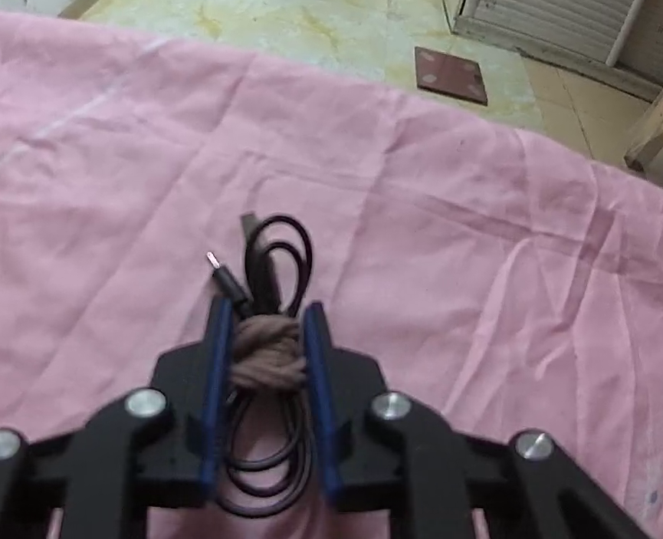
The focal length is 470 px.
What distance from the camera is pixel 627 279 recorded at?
0.16 meters

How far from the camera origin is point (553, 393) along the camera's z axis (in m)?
0.14

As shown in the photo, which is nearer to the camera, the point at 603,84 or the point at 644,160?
the point at 644,160

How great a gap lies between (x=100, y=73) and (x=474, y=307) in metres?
0.18

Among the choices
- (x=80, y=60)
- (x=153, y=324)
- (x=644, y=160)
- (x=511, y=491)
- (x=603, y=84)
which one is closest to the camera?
(x=511, y=491)

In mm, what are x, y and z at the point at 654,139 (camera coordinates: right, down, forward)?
(1171, -400, 1345)

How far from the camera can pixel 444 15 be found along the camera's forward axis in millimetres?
1841

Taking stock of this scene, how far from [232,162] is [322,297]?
0.06m

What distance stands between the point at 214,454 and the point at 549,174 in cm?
16.2

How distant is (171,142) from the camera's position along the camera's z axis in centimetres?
16.3

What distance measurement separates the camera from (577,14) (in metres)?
1.57

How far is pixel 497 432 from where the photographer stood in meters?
0.13

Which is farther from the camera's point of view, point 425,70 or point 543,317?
point 425,70

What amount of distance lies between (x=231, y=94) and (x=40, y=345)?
0.394ft

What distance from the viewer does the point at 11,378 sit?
109 millimetres

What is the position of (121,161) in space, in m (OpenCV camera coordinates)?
(-0.076, -0.038, 0.155)

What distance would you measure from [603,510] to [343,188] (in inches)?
5.09

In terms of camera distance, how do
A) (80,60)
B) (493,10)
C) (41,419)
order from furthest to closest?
(493,10) > (80,60) > (41,419)

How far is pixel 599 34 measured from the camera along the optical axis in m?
1.62

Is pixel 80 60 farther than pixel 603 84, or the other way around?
pixel 603 84

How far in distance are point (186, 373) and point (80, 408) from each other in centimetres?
4.6

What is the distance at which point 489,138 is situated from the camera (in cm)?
17.9

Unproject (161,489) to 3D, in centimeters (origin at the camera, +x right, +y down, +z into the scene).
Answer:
(-2.7, 3.8, 7.0)
